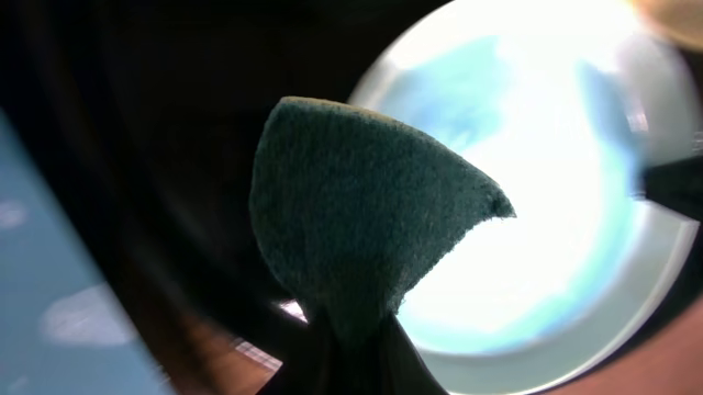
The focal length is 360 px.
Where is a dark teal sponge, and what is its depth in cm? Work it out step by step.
Position in the image: (369, 199)
Endpoints: (269, 265), (424, 134)
Span in pixels = sqrt((424 - 269)^2 + (265 - 134)^2) = 203 px
Actual span: about 5.3 cm
Depth = focal length * actual span / span in pixels = 360 * 5.3 / 203 = 9.4 cm
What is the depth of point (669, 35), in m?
0.176
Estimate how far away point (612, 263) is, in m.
0.197
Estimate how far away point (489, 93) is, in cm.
16.4
